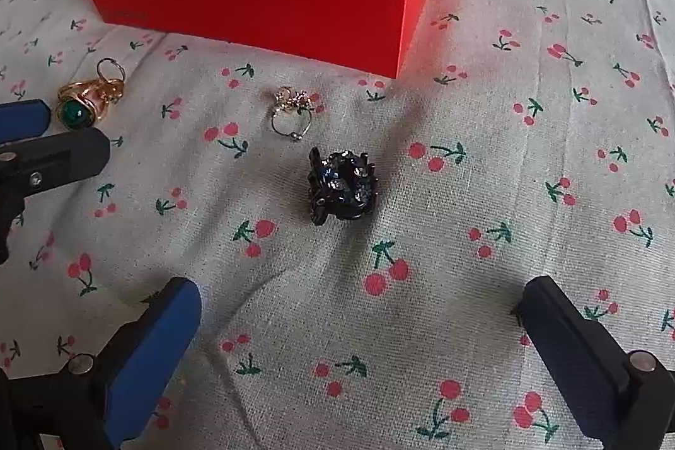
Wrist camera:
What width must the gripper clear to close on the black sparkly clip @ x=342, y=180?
Probably around 2.0 cm.
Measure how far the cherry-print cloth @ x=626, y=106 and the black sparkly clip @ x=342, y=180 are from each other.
Around 12.8 cm, point to point.
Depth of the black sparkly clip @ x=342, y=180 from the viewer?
It's 11.6 cm away.
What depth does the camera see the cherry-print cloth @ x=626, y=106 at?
It's about 14.1 cm away.
